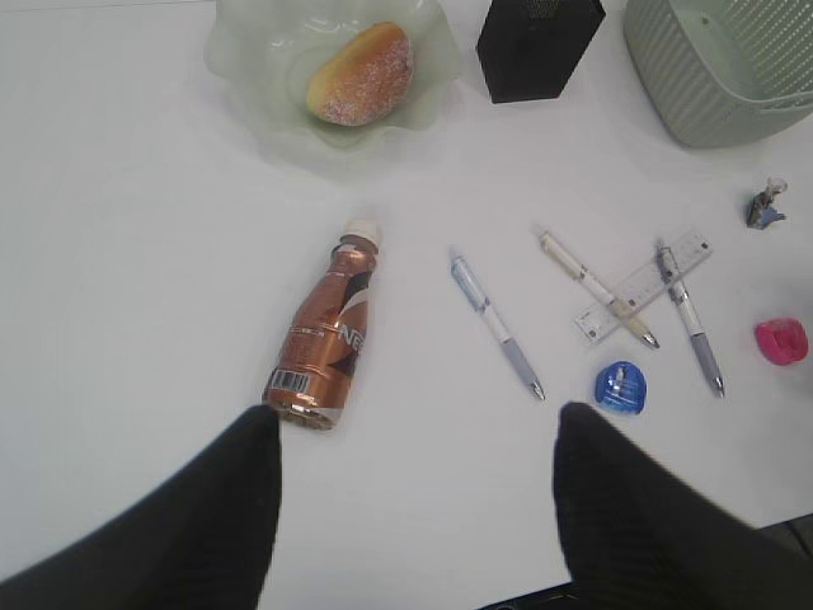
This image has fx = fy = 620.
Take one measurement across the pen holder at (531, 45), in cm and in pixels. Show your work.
Real size ~ 10.5 cm
Opposite edges: (478, 51), (583, 51)
Size in the image = 583 - 478 = 105 px
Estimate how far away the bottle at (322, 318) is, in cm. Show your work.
Real size ~ 5.1 cm
Opposite edges: (299, 310), (364, 334)
Size in the image = sqrt((364 - 299)**2 + (334 - 310)**2) = 69 px
Distance = focal length * real size / size in the image = 620 * 5.1 / 69 = 45.8 cm
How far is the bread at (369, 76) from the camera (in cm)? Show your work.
Real size ~ 10.5 cm
Opposite edges: (321, 119), (409, 42)
Size in the image = sqrt((409 - 321)**2 + (119 - 42)**2) = 117 px
Distance = focal length * real size / size in the image = 620 * 10.5 / 117 = 55.6 cm
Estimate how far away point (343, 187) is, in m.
0.557
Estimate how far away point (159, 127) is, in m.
0.552
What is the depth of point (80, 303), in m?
0.484
